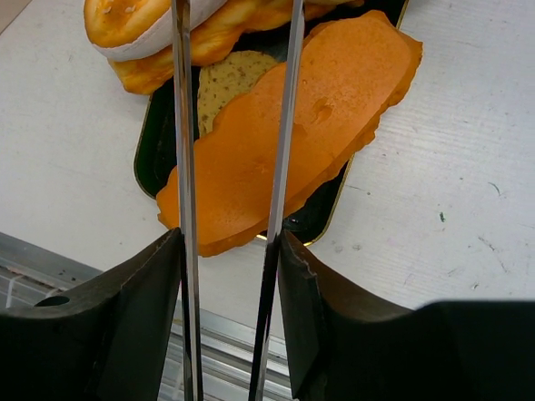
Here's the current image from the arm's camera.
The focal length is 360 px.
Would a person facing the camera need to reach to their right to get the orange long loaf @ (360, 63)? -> no
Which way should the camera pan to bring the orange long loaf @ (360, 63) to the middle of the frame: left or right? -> right
